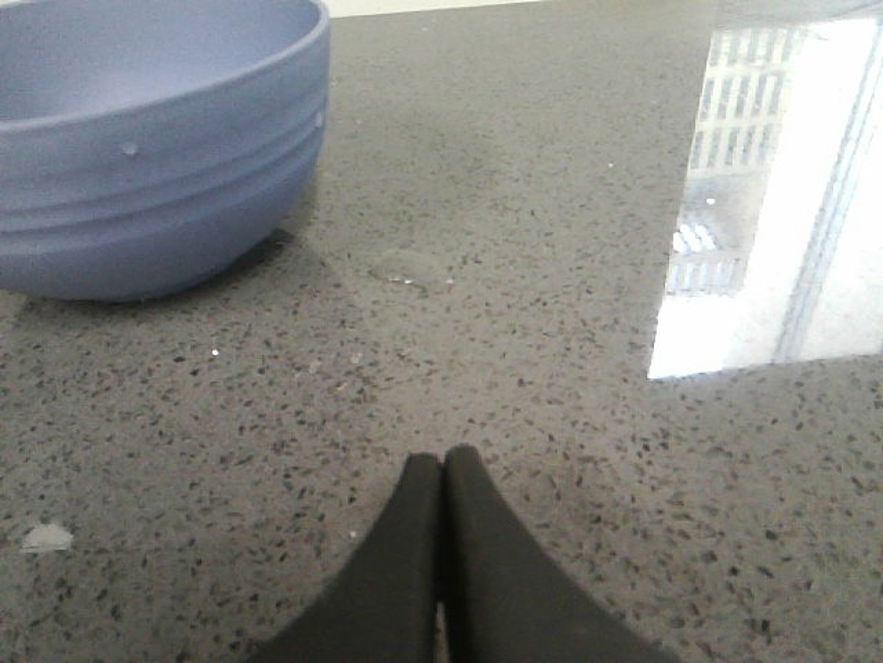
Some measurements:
If I want the fingers aimed exactly at the periwinkle ribbed bowl seen at x=145, y=145, how do I shift them without going forward, in cm? Digits only. Positive means right and down.
(-7, -5)

What is the distance between the camera and the periwinkle ribbed bowl seen at x=145, y=145, in cm? Digits only.
16

